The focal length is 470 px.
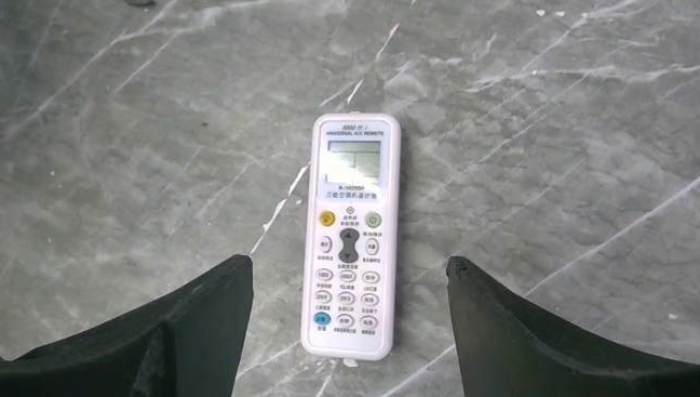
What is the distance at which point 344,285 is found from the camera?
0.808ft

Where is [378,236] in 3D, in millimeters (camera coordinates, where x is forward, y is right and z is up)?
(247, 15, -20)

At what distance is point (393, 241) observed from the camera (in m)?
0.25

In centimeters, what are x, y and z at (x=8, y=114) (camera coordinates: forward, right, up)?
(33.3, -23.9, 5.9)

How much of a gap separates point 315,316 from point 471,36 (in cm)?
18.2

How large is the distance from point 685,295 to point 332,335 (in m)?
0.18

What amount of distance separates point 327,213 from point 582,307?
0.14 m

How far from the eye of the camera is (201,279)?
0.389ft

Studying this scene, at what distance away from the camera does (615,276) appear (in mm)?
242

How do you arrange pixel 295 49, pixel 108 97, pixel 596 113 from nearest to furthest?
pixel 596 113, pixel 295 49, pixel 108 97

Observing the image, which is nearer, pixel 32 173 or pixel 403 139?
pixel 403 139

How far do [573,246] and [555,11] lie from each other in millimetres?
134

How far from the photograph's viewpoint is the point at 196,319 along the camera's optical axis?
10.1cm

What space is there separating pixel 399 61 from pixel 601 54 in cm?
11.3

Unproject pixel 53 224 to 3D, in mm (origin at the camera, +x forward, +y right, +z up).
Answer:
(315, -197, -17)

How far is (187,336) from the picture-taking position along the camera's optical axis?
0.10 metres

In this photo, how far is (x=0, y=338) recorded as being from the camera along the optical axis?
313mm

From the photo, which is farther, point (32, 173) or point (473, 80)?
point (32, 173)

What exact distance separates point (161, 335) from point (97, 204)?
26.0 centimetres

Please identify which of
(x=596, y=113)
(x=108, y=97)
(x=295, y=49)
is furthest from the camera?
(x=108, y=97)

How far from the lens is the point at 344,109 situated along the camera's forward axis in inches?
11.15

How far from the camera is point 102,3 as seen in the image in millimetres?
328

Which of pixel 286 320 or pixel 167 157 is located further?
pixel 167 157
